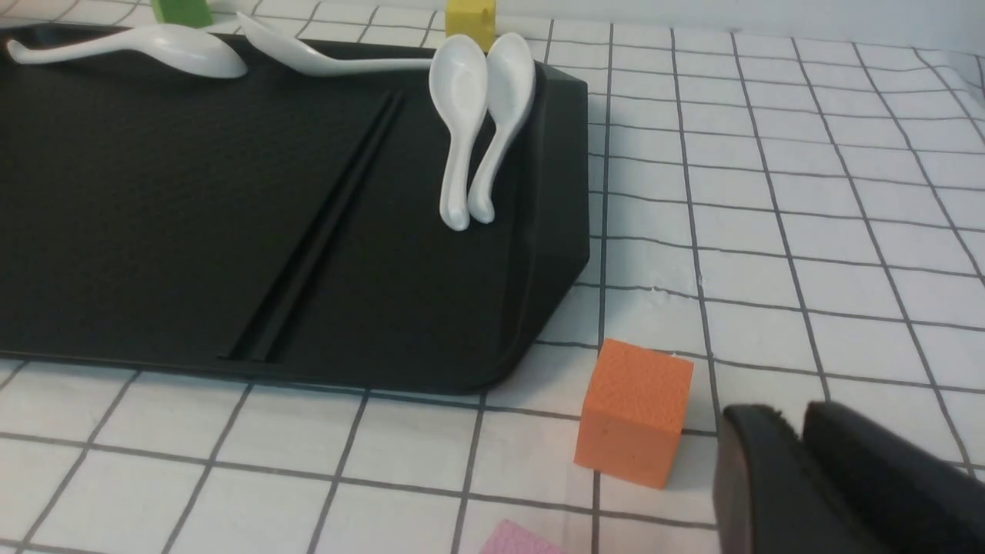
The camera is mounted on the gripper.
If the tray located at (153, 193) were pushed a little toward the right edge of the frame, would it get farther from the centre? no
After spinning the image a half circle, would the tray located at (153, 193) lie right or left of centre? right
